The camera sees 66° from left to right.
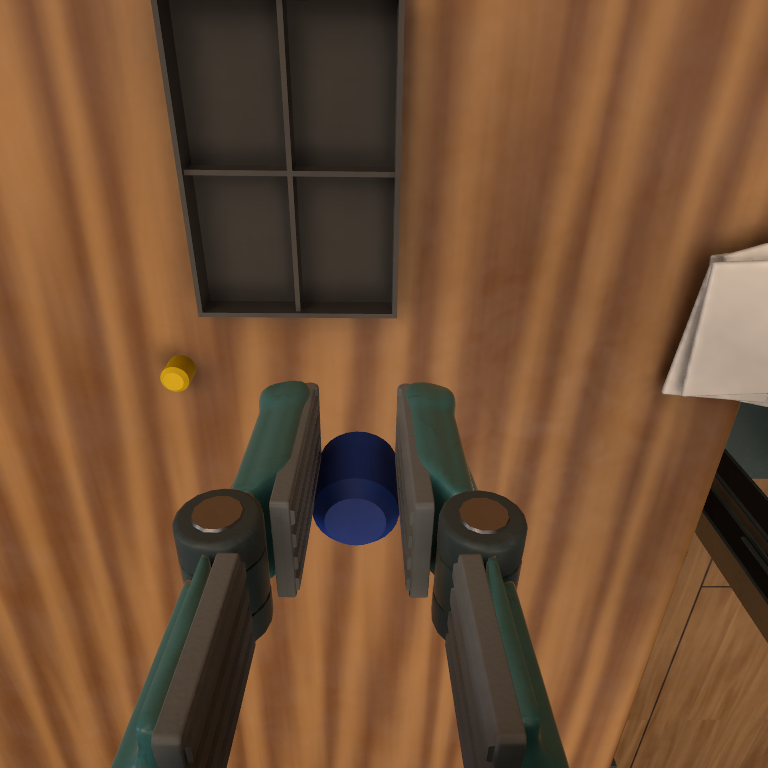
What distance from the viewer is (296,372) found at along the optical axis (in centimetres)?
43.9

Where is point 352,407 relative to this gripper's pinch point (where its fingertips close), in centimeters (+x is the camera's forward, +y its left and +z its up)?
(31.9, 1.8, -0.1)

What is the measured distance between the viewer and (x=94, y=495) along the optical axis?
49.3 cm

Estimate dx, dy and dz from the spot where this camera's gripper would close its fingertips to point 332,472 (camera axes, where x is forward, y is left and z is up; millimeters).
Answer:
(2, 6, -3)

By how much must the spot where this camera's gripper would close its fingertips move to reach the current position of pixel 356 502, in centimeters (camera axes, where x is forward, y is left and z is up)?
(-0.3, 0.0, -0.9)

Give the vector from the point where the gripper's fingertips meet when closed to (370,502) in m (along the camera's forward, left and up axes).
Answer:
(-0.003, -0.003, -0.009)

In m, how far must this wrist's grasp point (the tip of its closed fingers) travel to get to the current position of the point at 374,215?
0.275

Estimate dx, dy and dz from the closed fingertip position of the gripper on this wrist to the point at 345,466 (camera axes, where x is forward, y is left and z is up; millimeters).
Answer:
(2, 3, -2)

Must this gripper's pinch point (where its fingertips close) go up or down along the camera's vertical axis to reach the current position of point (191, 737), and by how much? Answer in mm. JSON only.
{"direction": "down", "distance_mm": 25}

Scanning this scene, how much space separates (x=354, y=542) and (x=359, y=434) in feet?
0.086

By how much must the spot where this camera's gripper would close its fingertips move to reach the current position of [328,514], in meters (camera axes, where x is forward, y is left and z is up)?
(-0.002, 0.006, -0.012)

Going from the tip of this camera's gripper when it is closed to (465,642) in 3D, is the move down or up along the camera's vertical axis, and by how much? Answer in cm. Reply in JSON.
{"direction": "down", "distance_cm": 2.0}

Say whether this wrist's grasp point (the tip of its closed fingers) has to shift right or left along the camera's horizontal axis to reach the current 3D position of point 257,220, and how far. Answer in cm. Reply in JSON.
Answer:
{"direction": "left", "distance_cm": 7.5}

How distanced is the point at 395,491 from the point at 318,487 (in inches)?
0.70

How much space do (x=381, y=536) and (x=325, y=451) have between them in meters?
0.025

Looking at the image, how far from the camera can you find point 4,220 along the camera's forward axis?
15.05 inches

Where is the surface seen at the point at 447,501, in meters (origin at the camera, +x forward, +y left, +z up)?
(0.104, -0.011, -0.021)

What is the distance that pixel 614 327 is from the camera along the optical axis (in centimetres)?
42.4

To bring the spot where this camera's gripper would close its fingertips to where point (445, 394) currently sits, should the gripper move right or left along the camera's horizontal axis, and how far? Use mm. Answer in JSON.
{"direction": "right", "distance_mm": 20}

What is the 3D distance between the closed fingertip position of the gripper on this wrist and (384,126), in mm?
278
